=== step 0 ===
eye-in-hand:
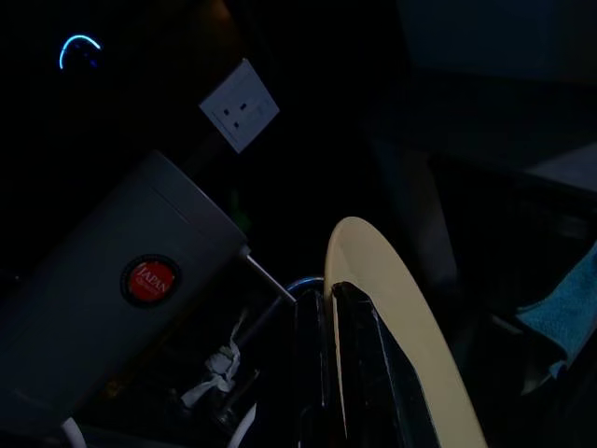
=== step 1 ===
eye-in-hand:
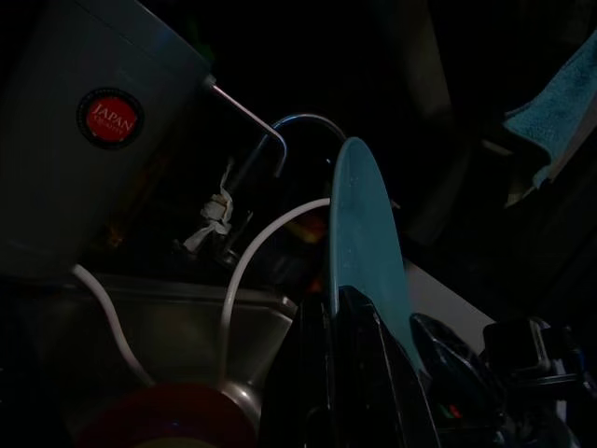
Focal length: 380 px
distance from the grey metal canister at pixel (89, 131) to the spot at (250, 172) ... 330 millimeters
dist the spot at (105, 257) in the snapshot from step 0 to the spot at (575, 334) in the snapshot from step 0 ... 552 millimeters
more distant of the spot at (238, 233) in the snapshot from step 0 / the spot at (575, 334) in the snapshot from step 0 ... the spot at (575, 334) in the snapshot from step 0
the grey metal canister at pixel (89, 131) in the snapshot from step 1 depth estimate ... 276 millimeters
